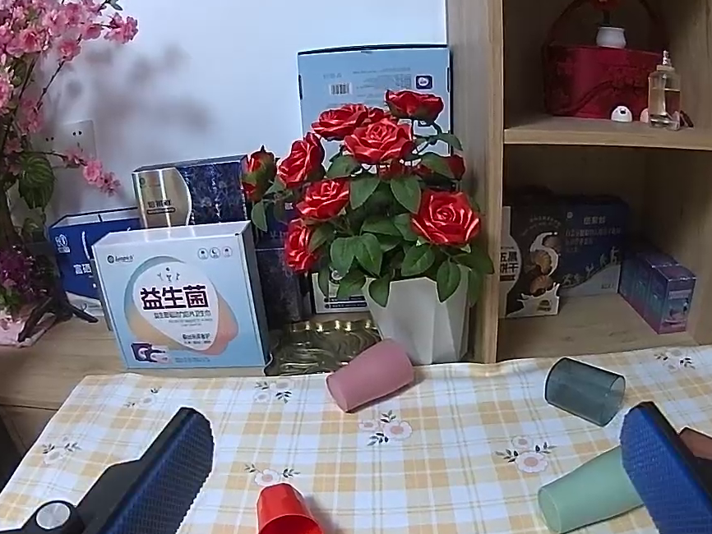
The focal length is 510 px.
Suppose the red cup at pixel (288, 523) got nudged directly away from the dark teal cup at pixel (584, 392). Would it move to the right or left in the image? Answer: Left.
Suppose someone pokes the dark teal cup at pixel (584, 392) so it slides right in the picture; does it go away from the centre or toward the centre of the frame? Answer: Away from the centre.
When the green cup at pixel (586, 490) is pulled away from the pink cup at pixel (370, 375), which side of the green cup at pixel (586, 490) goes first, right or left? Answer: Right.
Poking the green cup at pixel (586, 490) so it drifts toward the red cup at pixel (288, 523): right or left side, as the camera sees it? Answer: Right.
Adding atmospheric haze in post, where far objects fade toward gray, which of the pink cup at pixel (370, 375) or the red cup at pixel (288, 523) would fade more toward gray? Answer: The pink cup.
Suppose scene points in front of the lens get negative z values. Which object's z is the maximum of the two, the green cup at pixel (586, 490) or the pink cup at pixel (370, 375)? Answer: The green cup.
